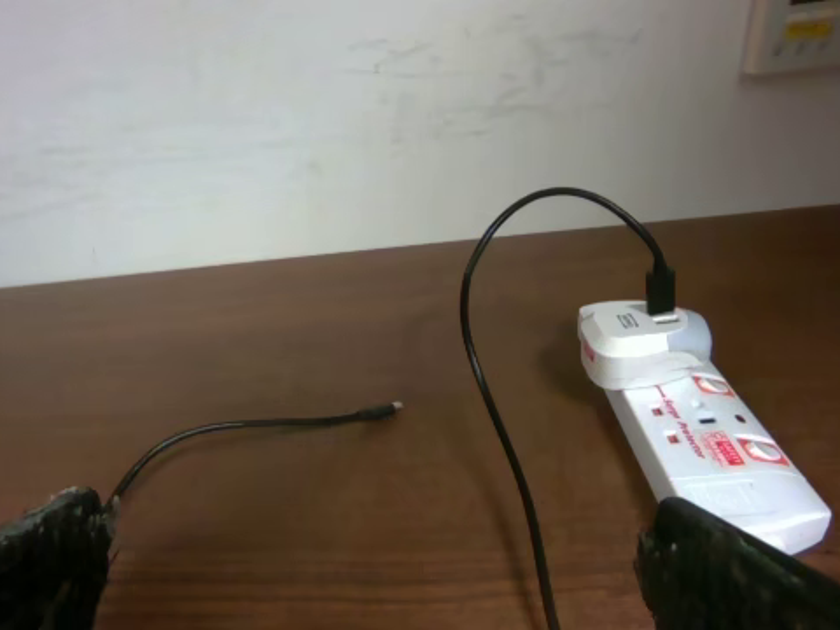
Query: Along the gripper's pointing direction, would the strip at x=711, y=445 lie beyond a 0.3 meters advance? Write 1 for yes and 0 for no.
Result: 0
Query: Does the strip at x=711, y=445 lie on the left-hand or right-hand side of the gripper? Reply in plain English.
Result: To center on the strip at x=711, y=445, the arm must translate right.
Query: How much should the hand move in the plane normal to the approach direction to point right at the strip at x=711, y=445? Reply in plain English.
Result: To center the strip at x=711, y=445 on the tool axis, the gripper moves 0.169 meters right and 0.111 meters down.
